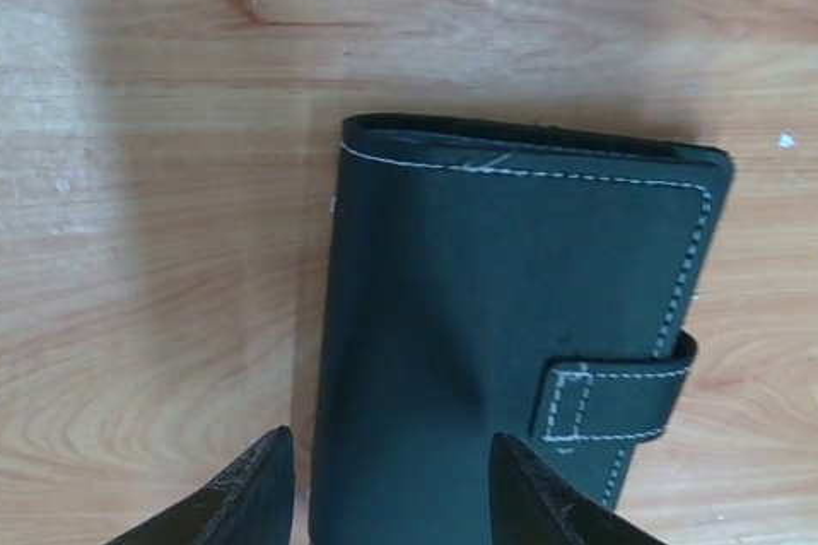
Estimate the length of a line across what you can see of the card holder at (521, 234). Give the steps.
True size ~ 7.6 cm
Edge pixels: (324, 335), (688, 369)
Size in pixels = sqrt((688 - 324)**2 + (369 - 335)**2) = 366 px
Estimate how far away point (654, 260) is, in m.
0.141
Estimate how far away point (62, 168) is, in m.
0.130
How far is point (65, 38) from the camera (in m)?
0.119
